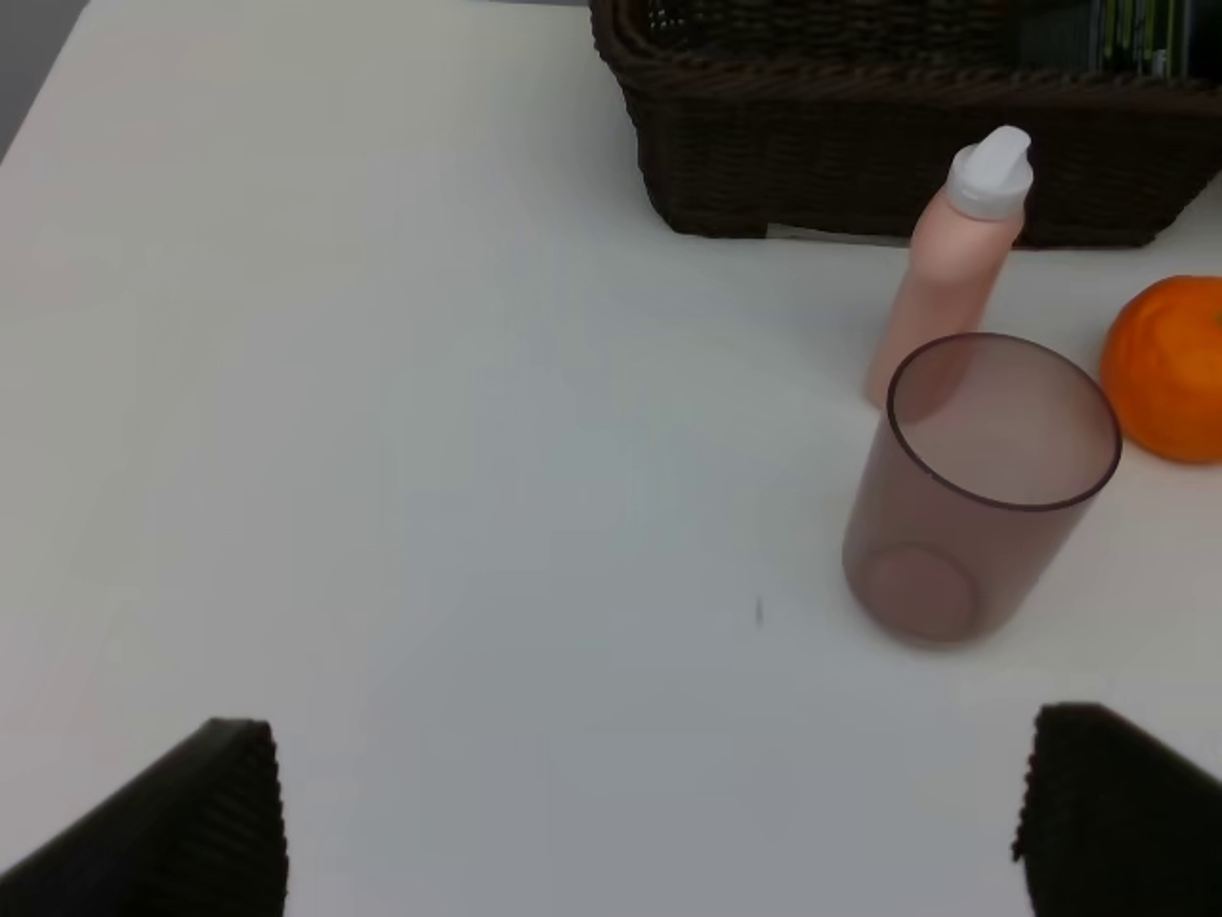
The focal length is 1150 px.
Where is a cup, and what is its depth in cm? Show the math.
Pixel: (995, 449)
Endpoints: (869, 611), (1054, 353)
Size in pixels = √((1054 - 869)² + (611 - 353)²) = 317 px
Real size ≈ 10.7 cm
Distance = focal length · real size / size in pixels = 1150 · 10.7 / 317 = 38.8 cm
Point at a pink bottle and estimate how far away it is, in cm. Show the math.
Pixel: (965, 234)
Endpoints: (909, 251), (992, 286)
Size in pixels = √((992 - 909)² + (286 - 251)²) = 90 px
Real size ≈ 3.2 cm
Distance = focal length · real size / size in pixels = 1150 · 3.2 / 90 = 40.9 cm
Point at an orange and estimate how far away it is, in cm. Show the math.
Pixel: (1159, 373)
Endpoints: (1160, 281), (1160, 455)
Size in pixels = 455 - 281 = 174 px
Real size ≈ 6.8 cm
Distance = focal length · real size / size in pixels = 1150 · 6.8 / 174 = 44.9 cm
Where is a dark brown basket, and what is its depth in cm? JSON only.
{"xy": [825, 115], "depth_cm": 45.6}
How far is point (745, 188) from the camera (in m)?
0.498
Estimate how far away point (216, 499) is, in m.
0.432
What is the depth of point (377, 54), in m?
0.590
